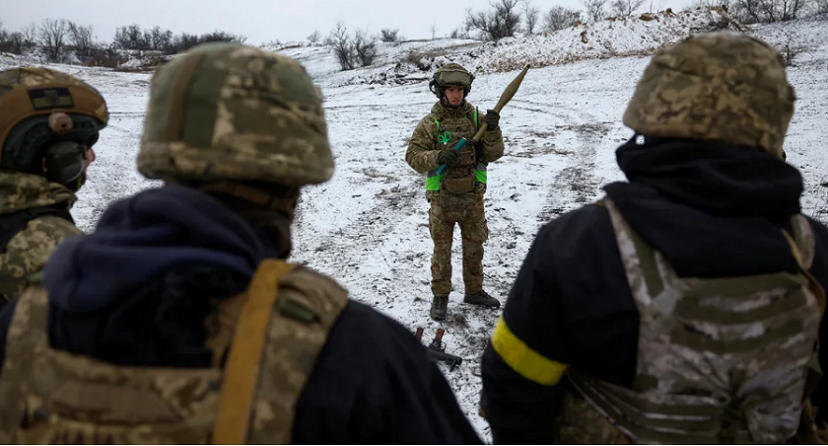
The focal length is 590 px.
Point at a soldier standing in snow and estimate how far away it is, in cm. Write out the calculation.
Position in the image: (454, 184)
Edge pixels: (445, 316), (452, 63)
Apparent span = √((452 - 445)² + (316 - 63)²) = 253 px
Actual span ≈ 183.9 cm
Depth = focal length · actual span / apparent span = 590 · 183.9 / 253 = 428.9 cm
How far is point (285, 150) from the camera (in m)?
1.67
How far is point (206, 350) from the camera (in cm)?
147.6
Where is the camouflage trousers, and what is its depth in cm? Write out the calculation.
Position in the image: (445, 238)
Edge pixels: (447, 295), (458, 194)
Apparent span = √((458 - 447)² + (295 - 194)²) = 102 px
Actual span ≈ 75.0 cm
Depth = focal length · actual span / apparent span = 590 · 75.0 / 102 = 433.8 cm
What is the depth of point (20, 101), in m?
2.45
